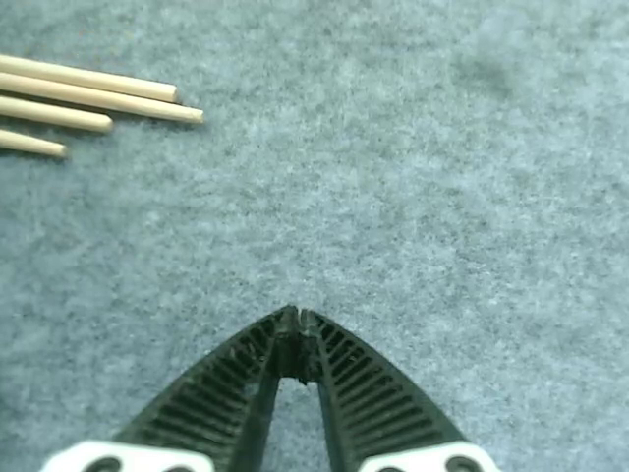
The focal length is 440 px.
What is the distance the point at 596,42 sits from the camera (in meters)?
0.169

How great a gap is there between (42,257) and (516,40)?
0.180 m

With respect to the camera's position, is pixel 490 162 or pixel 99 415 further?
pixel 490 162

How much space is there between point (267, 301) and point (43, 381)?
69mm

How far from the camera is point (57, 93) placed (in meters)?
0.146

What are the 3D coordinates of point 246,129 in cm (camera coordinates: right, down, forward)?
(-2.7, -3.7, 15.2)

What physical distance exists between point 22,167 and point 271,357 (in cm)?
10.8

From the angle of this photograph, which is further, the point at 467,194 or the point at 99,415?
the point at 467,194

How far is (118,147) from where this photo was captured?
0.483 ft

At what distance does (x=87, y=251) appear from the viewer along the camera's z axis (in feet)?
0.459

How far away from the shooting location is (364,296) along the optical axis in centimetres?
14.3

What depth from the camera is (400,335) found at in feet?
0.464

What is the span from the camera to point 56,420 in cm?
12.9

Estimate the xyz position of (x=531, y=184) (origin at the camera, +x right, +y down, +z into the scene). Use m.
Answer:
(0.071, -0.018, 0.154)

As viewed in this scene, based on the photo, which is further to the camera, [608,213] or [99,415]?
[608,213]

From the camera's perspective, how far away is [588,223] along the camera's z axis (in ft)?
0.500

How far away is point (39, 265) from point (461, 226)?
13.6 centimetres

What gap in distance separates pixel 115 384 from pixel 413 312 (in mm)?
94

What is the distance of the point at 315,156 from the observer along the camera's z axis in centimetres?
15.1

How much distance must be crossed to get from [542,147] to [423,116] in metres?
0.043

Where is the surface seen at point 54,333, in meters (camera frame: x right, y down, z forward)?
(-0.082, 0.029, 0.134)
